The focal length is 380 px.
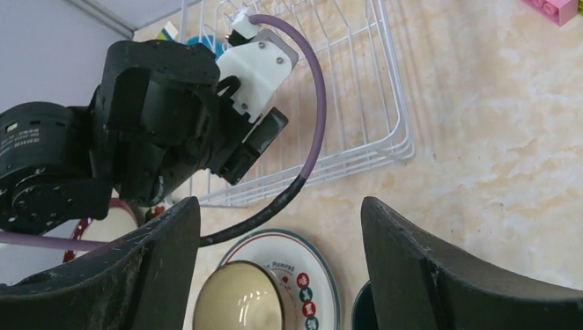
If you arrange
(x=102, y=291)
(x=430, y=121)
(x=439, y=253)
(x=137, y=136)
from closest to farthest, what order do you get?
(x=102, y=291) < (x=439, y=253) < (x=137, y=136) < (x=430, y=121)

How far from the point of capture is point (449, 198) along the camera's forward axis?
1.300ft

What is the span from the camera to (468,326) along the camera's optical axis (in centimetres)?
6.4

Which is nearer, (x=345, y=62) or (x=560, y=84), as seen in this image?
(x=560, y=84)

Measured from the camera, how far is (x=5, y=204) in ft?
0.753

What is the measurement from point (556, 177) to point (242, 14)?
1.040 ft

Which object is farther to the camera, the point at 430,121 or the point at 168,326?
the point at 430,121

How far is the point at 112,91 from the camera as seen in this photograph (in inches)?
9.03

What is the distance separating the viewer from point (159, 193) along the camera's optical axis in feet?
0.929

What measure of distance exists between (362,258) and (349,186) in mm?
87

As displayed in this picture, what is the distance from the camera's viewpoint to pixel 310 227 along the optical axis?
480 mm

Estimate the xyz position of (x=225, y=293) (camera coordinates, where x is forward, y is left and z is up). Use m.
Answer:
(0.457, 0.078, -0.152)

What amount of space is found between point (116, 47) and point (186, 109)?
0.056 meters

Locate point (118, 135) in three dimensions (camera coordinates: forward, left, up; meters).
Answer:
(0.247, 0.113, 0.019)

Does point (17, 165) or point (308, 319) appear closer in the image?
point (17, 165)

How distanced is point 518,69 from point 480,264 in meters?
0.387

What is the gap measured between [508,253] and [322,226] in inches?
7.92

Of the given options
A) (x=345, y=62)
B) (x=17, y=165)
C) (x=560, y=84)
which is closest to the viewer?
(x=17, y=165)

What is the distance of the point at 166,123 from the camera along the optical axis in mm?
250

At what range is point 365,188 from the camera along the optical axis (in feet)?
1.489

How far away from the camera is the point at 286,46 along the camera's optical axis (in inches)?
12.59

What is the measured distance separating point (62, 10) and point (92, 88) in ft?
0.613

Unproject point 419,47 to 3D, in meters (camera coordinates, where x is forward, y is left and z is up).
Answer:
(0.470, -0.160, 0.148)
